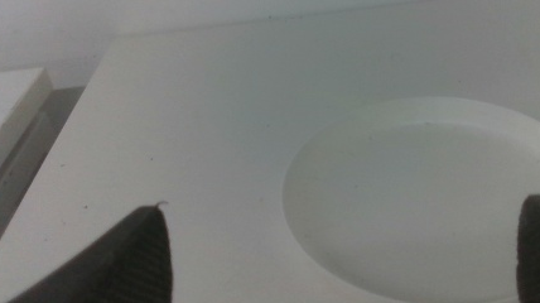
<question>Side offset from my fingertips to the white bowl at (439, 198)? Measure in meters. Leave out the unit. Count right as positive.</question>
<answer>0.065</answer>
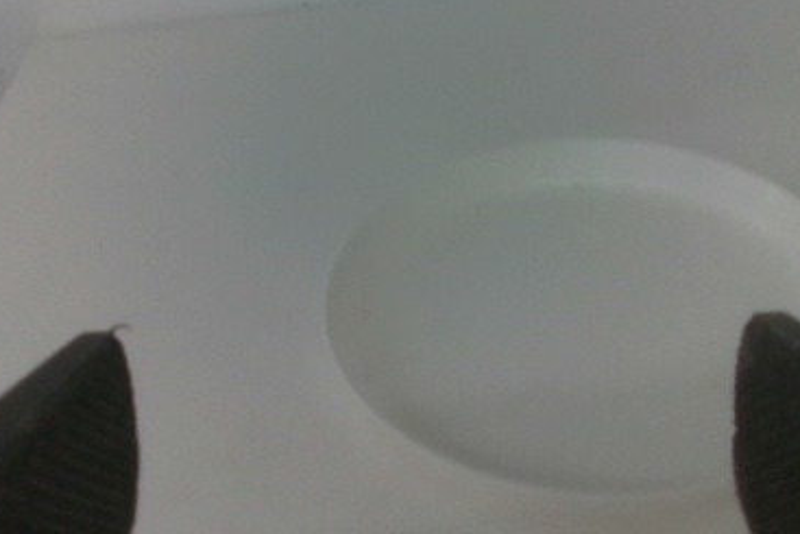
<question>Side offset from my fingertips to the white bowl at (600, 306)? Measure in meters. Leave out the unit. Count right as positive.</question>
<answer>0.066</answer>
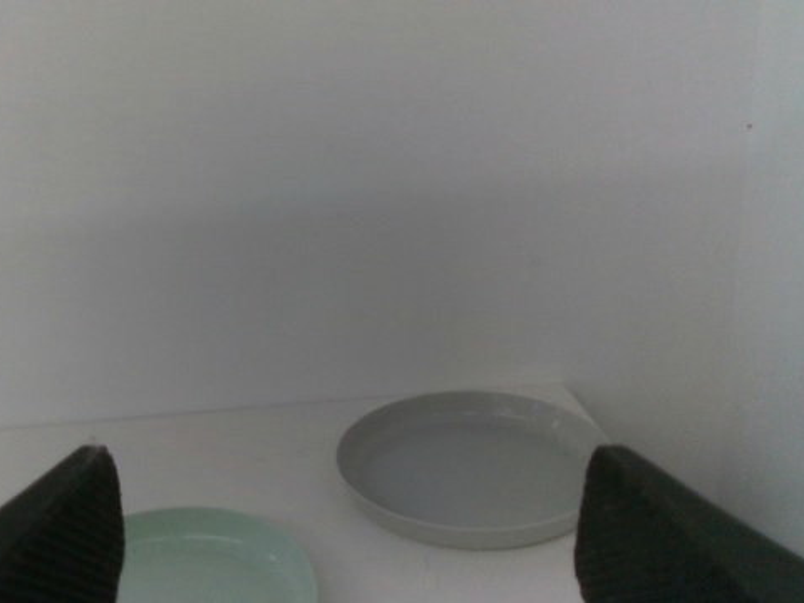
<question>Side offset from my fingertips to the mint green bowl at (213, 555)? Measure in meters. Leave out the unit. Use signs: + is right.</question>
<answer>-0.064</answer>
